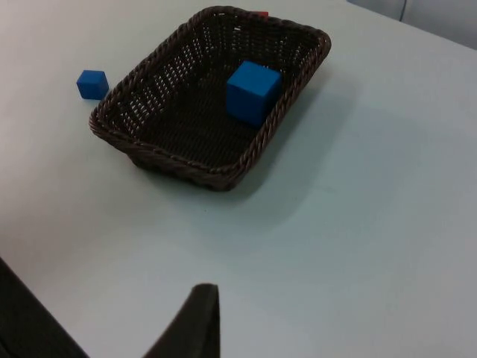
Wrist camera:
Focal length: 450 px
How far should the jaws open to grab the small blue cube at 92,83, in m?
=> approx. 0.040 m
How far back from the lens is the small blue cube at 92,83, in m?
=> approx. 0.598 m
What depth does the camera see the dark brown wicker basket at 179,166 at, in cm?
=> approx. 45.0 cm
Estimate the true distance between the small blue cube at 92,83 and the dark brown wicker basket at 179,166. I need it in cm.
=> approx. 23.0 cm
